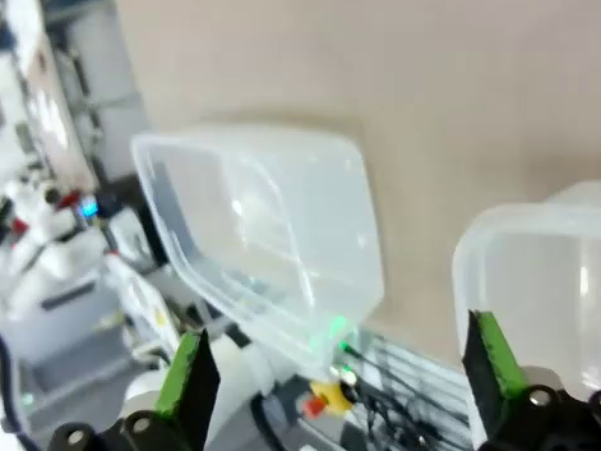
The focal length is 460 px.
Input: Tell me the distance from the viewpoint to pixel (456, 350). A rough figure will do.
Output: About 39 centimeters from the camera.
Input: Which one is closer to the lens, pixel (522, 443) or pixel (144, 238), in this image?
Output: Pixel (522, 443) is the nearer one.
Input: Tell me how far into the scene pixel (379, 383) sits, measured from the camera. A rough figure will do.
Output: 76 centimeters, roughly.
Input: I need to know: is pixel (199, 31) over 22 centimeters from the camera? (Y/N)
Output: Y
